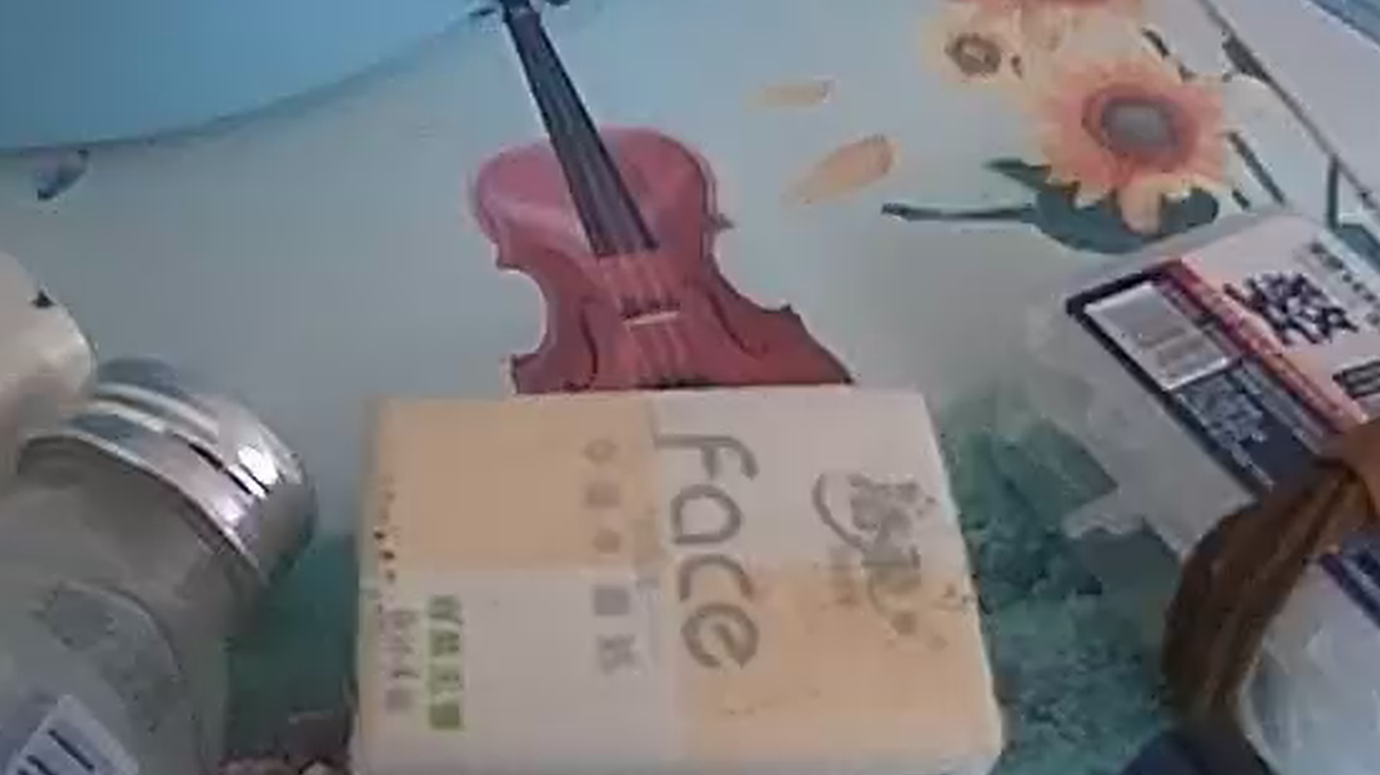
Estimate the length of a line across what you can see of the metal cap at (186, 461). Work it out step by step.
Physical span ≈ 2.8 cm
Endpoints: (78, 402), (311, 529)
Span in pixels = √((311 - 78)² + (529 - 402)²) = 265 px
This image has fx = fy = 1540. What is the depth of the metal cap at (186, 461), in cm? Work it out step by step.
Distance = focal length × physical span / span in pixels = 1540 × 2.8 / 265 = 16.3 cm
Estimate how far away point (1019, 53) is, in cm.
24.6
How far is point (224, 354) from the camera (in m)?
0.20
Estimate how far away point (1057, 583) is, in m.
0.17
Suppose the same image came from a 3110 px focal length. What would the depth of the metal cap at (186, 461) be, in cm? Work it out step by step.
Distance = focal length × physical span / span in pixels = 3110 × 2.8 / 265 = 32.9 cm
